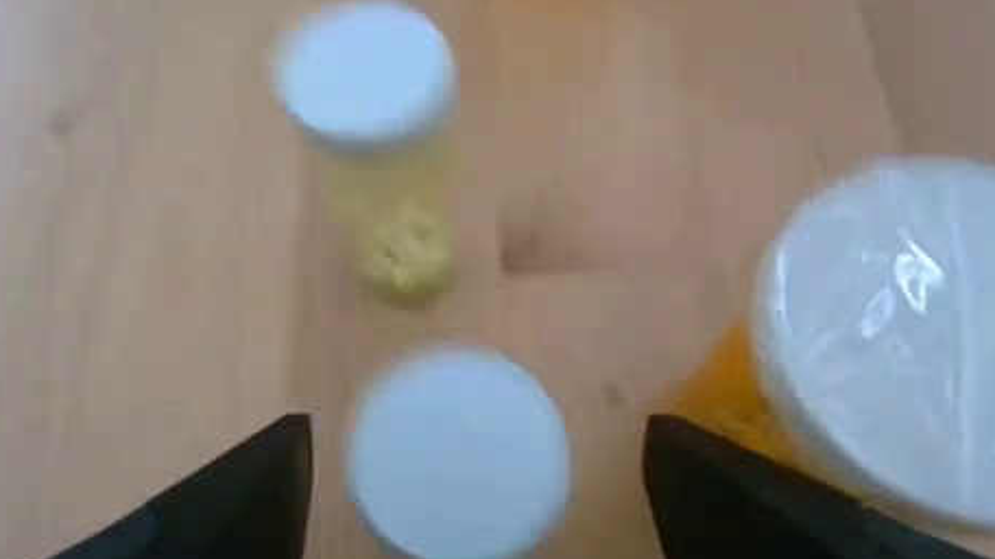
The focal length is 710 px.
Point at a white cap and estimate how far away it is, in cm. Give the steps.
Location: (457, 442)
Edges: (350, 458), (568, 458)
Apparent size = 568 − 350 = 218 px
True size ≈ 2.4 cm
Depth = focal length × true size / apparent size = 710 × 2.4 / 218 = 7.8 cm
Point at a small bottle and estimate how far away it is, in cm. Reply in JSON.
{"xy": [365, 60], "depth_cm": 10.3}
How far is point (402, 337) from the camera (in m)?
0.149
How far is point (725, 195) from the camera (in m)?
0.158
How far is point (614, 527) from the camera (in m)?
0.132
